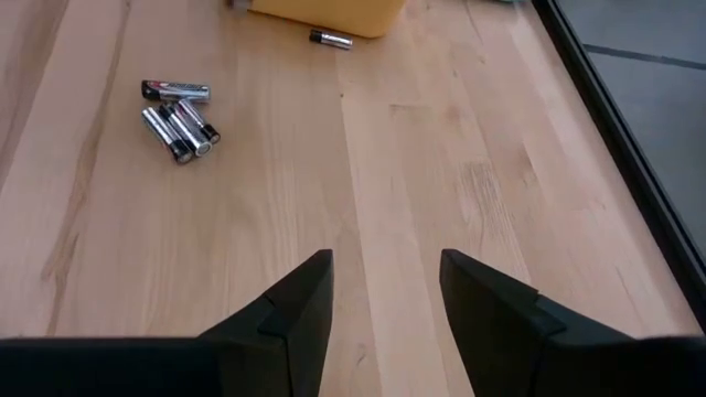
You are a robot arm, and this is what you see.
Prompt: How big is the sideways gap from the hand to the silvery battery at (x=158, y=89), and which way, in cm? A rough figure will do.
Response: left: 16 centimeters

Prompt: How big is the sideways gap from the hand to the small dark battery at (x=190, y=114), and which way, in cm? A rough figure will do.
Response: left: 14 centimeters

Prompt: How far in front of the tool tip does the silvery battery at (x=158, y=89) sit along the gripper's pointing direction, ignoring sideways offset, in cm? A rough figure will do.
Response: 20 centimeters

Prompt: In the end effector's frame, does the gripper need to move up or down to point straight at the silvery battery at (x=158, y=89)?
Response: up

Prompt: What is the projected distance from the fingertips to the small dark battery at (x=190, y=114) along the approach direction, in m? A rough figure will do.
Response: 0.18 meters

